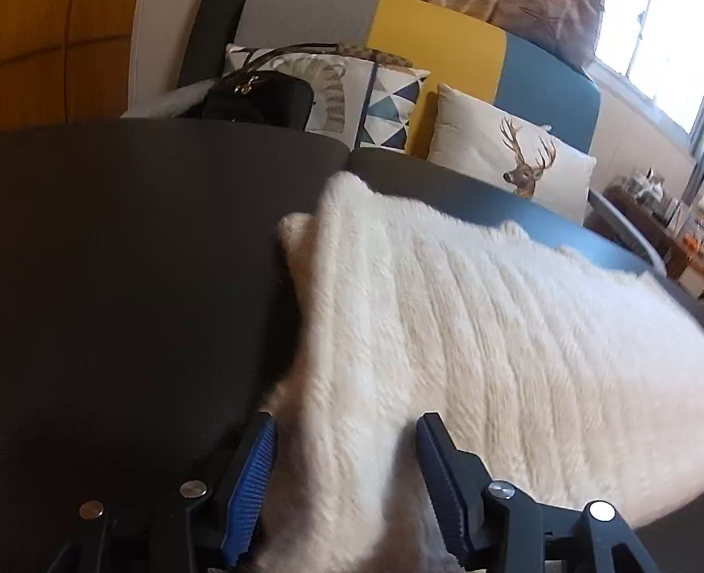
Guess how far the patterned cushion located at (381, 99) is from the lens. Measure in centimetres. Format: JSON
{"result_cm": 77.5}
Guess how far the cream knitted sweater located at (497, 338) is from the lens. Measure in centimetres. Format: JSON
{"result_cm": 14.6}
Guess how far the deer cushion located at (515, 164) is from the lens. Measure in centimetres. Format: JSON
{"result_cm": 81.6}
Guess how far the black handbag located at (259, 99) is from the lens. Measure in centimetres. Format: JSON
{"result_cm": 70.3}
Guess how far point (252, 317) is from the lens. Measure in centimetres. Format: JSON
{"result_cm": 18.7}
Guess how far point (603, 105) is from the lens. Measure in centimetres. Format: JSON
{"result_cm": 102.6}
